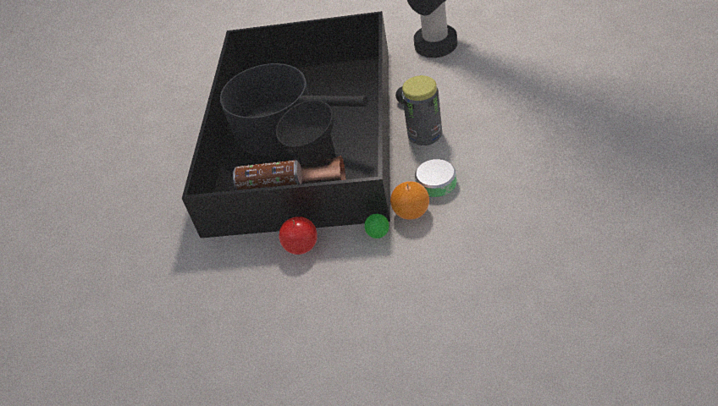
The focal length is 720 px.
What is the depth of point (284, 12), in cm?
210.3
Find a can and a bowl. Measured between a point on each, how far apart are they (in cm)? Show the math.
Can: at (267, 175), depth ≈ 146.2 cm
Bowl: at (306, 125), depth ≈ 156.9 cm
Difference across the image ≈ 13.2 cm
Depth difference = 156.9 - 146.2 = 10.7 cm
Distance = sqrt(difference across the image^2 + depth difference^2) = sqrt(13.2^2 + 10.7^2) = 17.0 cm
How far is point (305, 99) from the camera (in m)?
1.597
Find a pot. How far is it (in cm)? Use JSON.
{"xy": [267, 99], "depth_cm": 178.3}
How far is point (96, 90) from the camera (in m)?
1.970
